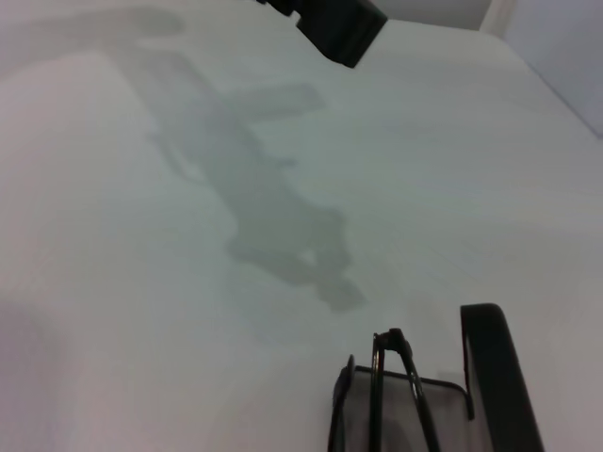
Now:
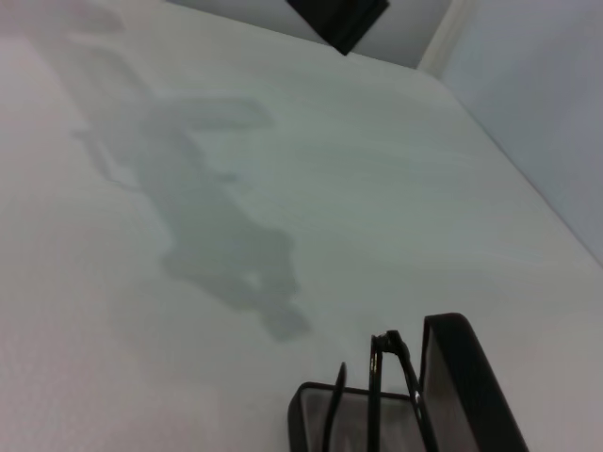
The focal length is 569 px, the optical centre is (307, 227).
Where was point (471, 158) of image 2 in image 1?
[535, 120]
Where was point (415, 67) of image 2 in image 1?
[478, 28]
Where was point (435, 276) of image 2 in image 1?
[490, 244]
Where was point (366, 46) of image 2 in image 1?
[426, 15]
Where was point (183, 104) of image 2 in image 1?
[242, 96]
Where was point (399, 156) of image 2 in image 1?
[457, 126]
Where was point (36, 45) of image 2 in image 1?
[109, 56]
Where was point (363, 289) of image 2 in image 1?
[415, 261]
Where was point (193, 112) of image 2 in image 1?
[252, 103]
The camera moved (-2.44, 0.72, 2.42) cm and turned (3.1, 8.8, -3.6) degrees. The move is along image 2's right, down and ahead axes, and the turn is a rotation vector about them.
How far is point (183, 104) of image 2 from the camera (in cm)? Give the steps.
In image 1: (242, 96)
Lens distortion: small
Without the rotation = (242, 96) rotated by (-3.1, -8.8, 3.6) degrees = (160, 118)
Parallax in x = 160 - 183 = -23 px
Pixels from centre = 160 - 307 = -147 px
Depth = (focal length * move right - pixels from centre * move ahead) / parallax = (569 * (-2.44) - (-147) * 2.42) / (-23) = (-1388.36 - (-355.74)) / (-23) = -1032.62 / (-23) = 44.9 cm
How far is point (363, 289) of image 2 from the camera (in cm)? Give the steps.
In image 1: (415, 261)
Lens distortion: small
Without the rotation = (415, 261) rotated by (-3.1, -8.8, 3.6) degrees = (323, 295)
Parallax in x = 323 - 363 = -40 px
Pixels from centre = 323 - 307 = 16 px
Depth = (focal length * move right - pixels from centre * move ahead) / parallax = (569 * (-2.44) - 16 * 2.42) / (-40) = (-1388.36 - 38.72) / (-40) = -1427.08 / (-40) = 35.7 cm
